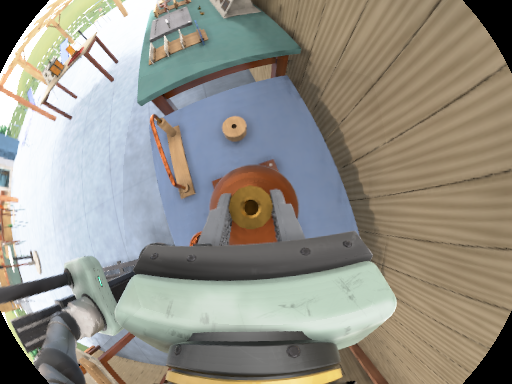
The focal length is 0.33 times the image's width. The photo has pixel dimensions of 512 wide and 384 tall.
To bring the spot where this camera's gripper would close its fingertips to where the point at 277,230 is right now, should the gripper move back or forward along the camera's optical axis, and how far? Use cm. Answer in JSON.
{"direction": "back", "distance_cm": 5.4}

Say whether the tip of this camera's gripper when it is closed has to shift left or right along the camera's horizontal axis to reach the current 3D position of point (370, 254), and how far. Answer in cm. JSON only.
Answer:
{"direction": "right", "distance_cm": 5.5}

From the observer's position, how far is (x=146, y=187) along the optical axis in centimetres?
124.9

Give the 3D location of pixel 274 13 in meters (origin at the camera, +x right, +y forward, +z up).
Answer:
(0.086, 0.474, 0.833)

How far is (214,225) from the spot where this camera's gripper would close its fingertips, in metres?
0.059

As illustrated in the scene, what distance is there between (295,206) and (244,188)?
0.086 metres

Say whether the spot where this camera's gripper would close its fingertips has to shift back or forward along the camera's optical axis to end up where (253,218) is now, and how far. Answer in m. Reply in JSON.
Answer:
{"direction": "back", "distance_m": 0.028}

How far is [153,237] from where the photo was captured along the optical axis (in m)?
1.201

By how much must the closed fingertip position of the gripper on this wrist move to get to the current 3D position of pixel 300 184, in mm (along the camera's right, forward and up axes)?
(134, 321, 30)

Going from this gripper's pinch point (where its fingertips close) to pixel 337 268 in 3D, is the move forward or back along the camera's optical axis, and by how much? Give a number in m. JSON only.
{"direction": "back", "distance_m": 0.106}

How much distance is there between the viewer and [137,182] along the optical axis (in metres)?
1.257

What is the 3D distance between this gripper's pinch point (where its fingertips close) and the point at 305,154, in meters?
0.385

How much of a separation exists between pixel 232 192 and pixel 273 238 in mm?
69

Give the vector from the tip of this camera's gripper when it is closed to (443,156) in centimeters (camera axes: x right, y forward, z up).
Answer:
(37.5, 1.7, 7.8)

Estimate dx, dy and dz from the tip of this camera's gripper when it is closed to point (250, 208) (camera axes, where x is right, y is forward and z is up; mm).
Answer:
(-1, -9, -7)

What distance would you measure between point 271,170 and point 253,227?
9.2cm

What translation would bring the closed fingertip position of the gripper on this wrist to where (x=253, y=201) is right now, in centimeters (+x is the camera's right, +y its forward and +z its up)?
(0.2, -0.9, 0.0)

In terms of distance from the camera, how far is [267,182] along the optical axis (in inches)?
7.32

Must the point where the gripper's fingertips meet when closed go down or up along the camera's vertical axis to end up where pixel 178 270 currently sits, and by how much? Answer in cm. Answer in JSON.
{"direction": "down", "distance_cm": 2.5}

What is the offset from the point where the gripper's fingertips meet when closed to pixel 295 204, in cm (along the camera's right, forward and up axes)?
(5.2, 3.6, -0.7)
